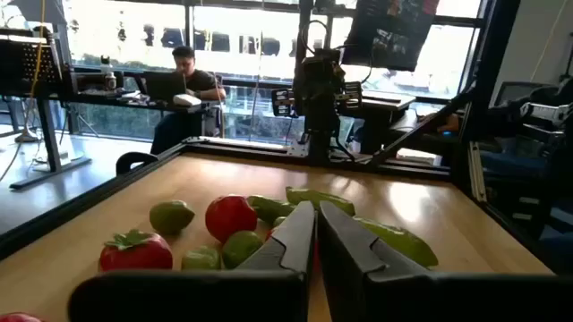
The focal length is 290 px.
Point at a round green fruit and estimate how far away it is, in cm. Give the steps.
Position in the image: (172, 216)
Edge pixels: (154, 229), (185, 203)
Apparent span = √((185 − 154)² + (229 − 203)²) = 40 px
Physical span ≈ 5.4 cm
Distance = focal length × physical span ÷ apparent span = 290 × 5.4 ÷ 40 = 39.1 cm
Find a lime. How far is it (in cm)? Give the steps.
Position in the image: (201, 258)
Edge pixels: (183, 258), (219, 258)
Apparent span = 219 − 183 = 36 px
Physical span ≈ 3.9 cm
Distance = focal length × physical span ÷ apparent span = 290 × 3.9 ÷ 36 = 31.4 cm
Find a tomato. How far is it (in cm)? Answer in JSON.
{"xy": [138, 249], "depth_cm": 28.5}
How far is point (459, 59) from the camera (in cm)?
299.4
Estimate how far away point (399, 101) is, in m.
1.111
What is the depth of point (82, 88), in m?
2.228
